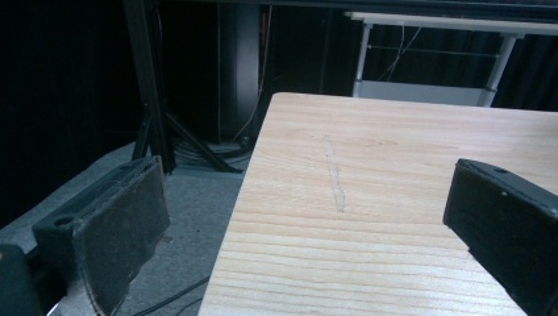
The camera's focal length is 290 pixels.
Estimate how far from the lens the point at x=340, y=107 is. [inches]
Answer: 18.0
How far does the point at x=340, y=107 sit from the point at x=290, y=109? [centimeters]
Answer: 8.4
